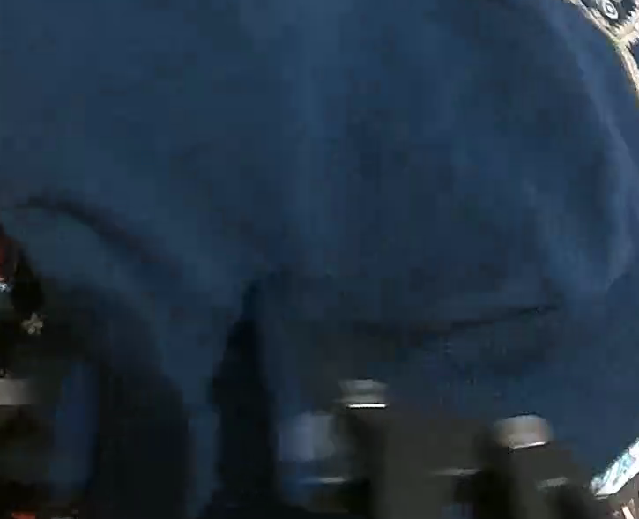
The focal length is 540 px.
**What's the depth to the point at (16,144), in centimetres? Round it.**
10 cm

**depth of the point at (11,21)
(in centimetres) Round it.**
10 cm

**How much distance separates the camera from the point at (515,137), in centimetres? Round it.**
13 cm

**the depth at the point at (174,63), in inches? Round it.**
4 in

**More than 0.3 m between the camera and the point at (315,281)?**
no

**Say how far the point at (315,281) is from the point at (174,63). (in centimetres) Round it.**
6 cm

